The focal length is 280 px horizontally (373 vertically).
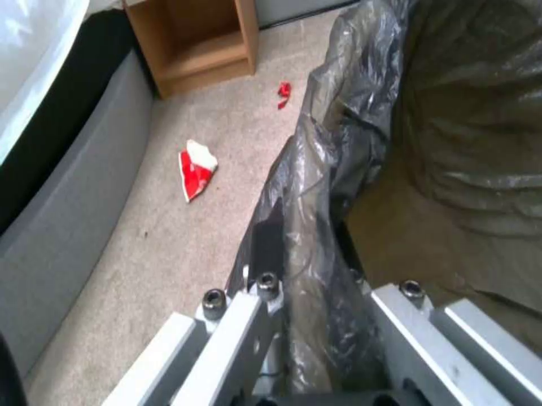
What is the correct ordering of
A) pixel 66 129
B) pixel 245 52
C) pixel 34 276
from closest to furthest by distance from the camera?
pixel 34 276
pixel 66 129
pixel 245 52

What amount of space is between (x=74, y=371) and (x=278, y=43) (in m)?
1.082

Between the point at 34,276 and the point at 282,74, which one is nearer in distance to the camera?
the point at 34,276

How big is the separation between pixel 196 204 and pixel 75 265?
304mm

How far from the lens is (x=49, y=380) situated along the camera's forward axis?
55.5cm

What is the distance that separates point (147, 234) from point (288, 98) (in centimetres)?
54.5

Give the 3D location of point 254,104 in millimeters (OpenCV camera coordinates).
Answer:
(-56, -263, 967)

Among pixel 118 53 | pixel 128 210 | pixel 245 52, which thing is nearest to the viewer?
pixel 128 210

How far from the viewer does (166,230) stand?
2.383 ft

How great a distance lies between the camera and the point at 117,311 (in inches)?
24.59

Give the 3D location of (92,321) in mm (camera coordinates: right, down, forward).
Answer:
(-406, 199, 624)

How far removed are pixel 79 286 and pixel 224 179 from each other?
409mm

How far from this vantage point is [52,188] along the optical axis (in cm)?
62.2

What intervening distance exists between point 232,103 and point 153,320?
0.626 m

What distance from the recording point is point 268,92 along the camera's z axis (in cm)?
98.7

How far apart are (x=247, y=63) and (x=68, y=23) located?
23.09 inches

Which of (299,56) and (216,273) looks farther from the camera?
(299,56)

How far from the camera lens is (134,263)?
693 mm

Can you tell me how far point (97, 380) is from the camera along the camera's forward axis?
538mm

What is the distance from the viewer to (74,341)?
23.70 inches

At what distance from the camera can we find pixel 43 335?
594 mm

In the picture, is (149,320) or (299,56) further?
(299,56)

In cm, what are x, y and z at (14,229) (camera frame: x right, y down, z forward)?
(-52.1, 3.9, 55.7)
